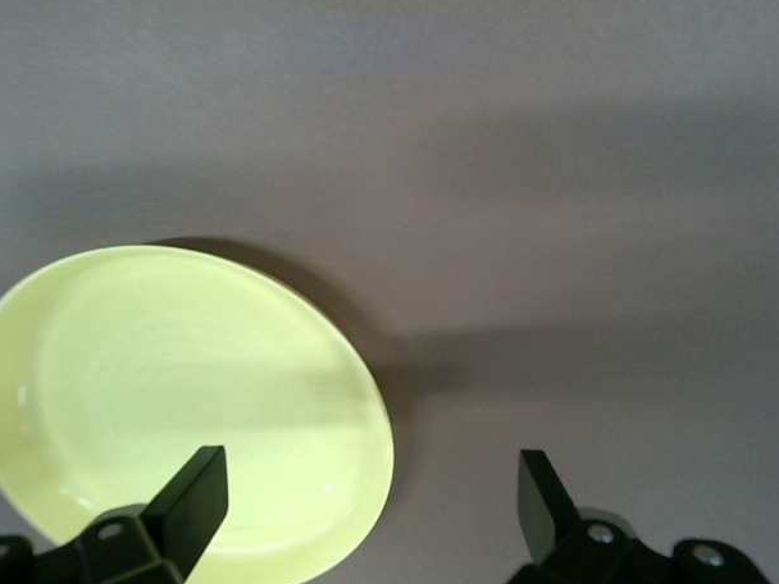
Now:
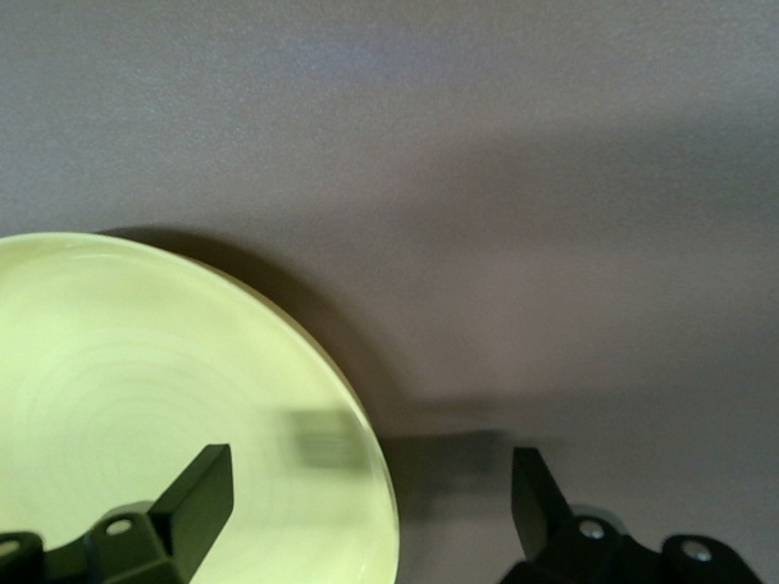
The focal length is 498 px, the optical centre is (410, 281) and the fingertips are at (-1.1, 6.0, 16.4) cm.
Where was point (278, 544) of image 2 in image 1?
[293, 463]
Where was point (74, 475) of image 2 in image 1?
[134, 424]
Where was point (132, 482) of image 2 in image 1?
[181, 426]
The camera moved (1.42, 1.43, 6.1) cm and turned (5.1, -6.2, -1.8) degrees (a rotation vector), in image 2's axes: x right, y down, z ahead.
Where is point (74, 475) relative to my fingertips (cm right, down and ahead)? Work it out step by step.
Match in image 1: (134, 424)
Lens distortion: small
With the camera's turn undone = (134, 424) rotated by (-5.1, 6.2, 1.8) degrees = (189, 457)
Disparity in x = 189 - 74 = 115 px
Pixels from centre = 189 - 410 = -221 px
Depth = (focal length × move right - pixels from centre × move ahead) / disparity = (498 × 1.42 - (-221) × 6.1) / 115 = (707.16 - (-1348.1)) / 115 = 2055.26 / 115 = 17.9 cm
Right of the camera ≈ -12.2 cm
Down from the camera ≈ 7.1 cm
Offset = (right, down, depth) - fingertips = (-12.2, 7.1, 17.9) - (-1.1, 6.0, 16.4) = (-11.1, 1.1, 1.5) cm
If I closed now, would that point be between the fingertips? no
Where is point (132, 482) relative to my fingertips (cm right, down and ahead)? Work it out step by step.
Match in image 1: (181, 426)
Lens distortion: small
With the camera's turn undone = (181, 426) rotated by (-5.1, 6.2, 1.8) degrees = (233, 462)
Disparity in x = 233 - 132 = 101 px
Pixels from centre = 233 - 410 = -177 px
Depth = (focal length × move right - pixels from centre × move ahead) / disparity = (498 × 1.42 - (-177) × 6.1) / 101 = (707.16 - (-1079.7)) / 101 = 1786.86 / 101 = 17.7 cm
Right of the camera = (x - centre x) × depth / focal length = (132 - 410) × 17.7 / 498 = -9.9 cm
Down from the camera = (y - centre y) × depth / focal length = (482 - 281) × 17.7 / 498 = 7.1 cm
Offset = (right, down, depth) - fingertips = (-9.9, 7.1, 17.7) - (-1.1, 6.0, 16.4) = (-8.8, 1.1, 1.3) cm
If I closed now, would that point be between the fingertips? no
